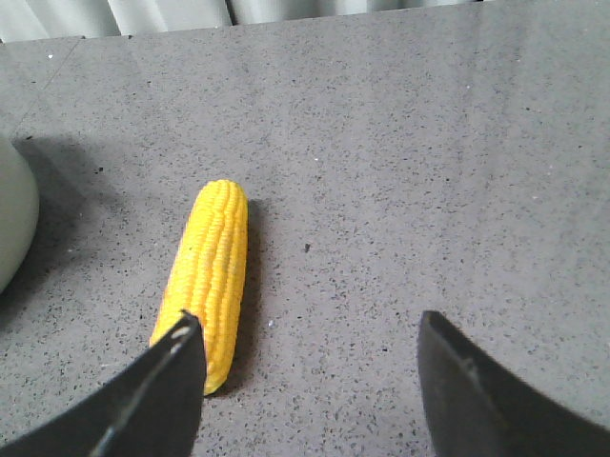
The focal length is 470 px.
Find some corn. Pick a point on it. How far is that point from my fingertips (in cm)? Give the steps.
Where the fingertips would meet: pixel (311, 345), depth ≈ 11.7 cm
Corn: pixel (204, 288), depth ≈ 28.5 cm
Forward = object depth − fingertip depth = 28.5 − 11.7 = 16.8 cm
Right of the fingertips ≈ -6.4 cm
Down from the fingertips ≈ 1.1 cm
Straight-line distance = √(forward² + right² + down²) = √(16.8² + (-6.4)² + 1.1²) = 18.0 cm
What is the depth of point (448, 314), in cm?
30.5
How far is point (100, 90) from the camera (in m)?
0.538
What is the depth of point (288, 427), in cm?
27.4
